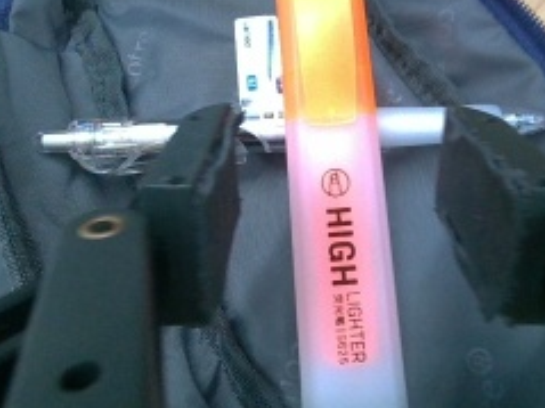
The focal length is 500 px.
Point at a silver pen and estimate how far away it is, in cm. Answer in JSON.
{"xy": [110, 147], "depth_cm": 14.1}
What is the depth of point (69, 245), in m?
0.070
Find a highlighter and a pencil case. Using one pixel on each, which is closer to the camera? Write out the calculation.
Highlighter: pixel (350, 345), depth: about 11.7 cm
Pencil case: pixel (87, 35), depth: about 17.6 cm
Compare the depths: 11.7 < 17.6
Closer to the camera: highlighter
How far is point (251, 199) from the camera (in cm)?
15.2
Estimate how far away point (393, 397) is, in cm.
11.5
